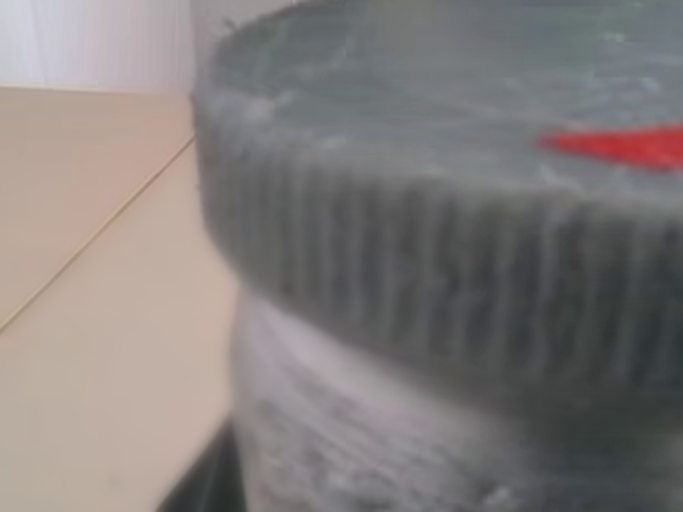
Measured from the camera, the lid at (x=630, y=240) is 4.6 cm away.
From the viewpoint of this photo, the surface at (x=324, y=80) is 6.4 cm away.
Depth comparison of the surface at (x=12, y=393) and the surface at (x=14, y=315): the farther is the surface at (x=14, y=315).
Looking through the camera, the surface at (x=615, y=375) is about 5.1 cm away.
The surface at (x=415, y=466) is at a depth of 5.7 cm.
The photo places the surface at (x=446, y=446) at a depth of 5.6 cm.
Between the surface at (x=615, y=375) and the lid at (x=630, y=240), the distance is 0.9 cm.
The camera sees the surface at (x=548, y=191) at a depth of 4.7 cm.
